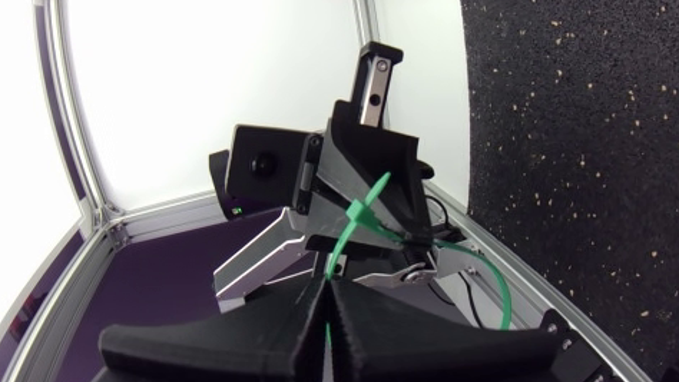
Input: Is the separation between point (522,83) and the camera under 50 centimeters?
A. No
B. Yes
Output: B.
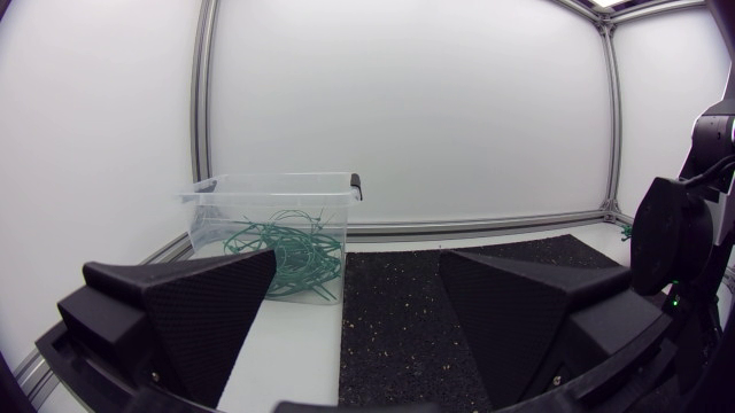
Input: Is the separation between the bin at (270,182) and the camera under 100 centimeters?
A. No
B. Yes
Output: B.
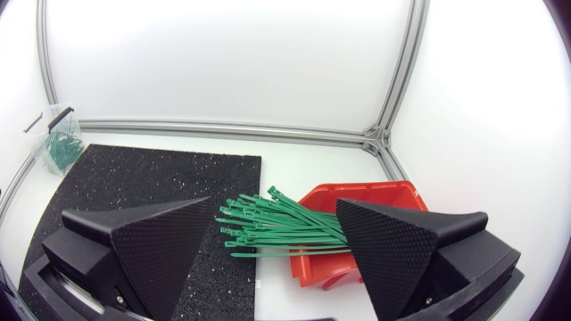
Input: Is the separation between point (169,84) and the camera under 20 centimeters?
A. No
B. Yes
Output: A.
